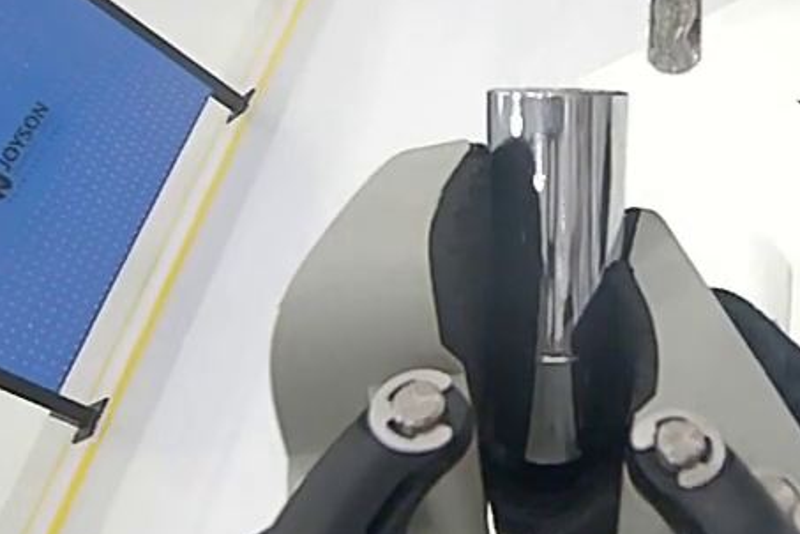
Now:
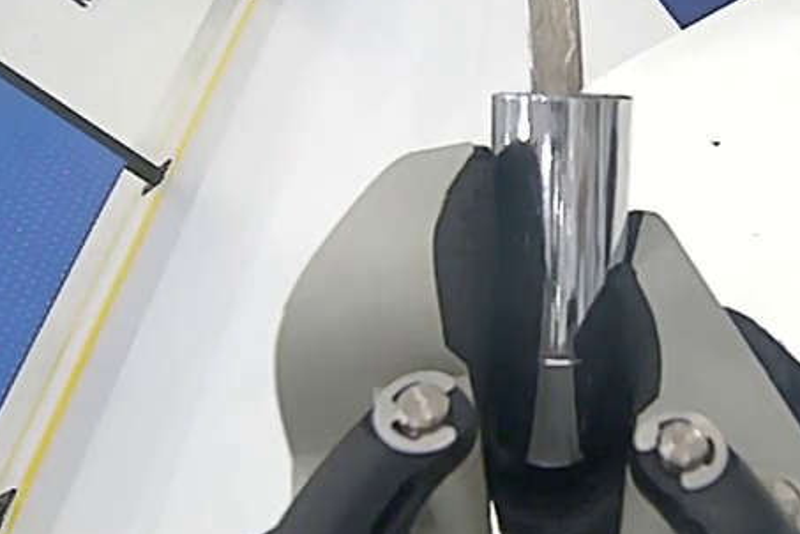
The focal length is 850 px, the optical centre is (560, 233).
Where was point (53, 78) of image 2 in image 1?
[143, 6]
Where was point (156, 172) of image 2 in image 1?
[240, 100]
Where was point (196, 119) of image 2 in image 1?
[279, 49]
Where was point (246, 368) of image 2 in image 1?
hidden
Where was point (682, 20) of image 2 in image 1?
out of view
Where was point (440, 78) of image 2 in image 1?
[518, 13]
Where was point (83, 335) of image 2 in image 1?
[170, 255]
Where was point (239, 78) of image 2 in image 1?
[320, 10]
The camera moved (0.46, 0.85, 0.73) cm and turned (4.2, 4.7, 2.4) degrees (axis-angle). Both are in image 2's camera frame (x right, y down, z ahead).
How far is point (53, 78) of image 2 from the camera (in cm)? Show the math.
In image 1: (143, 6)
Lens distortion: too large to triangulate
Depth by eye ≈ 333.6 cm
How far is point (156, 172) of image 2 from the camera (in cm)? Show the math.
In image 1: (240, 100)
Lens distortion: small
Without the rotation = (240, 100) rotated by (-4.2, -4.7, -2.4) degrees = (157, 175)
Disparity in y = 175 − 172 = 3 px, too small to triangulate
Depth by eye ≈ 350.0 cm
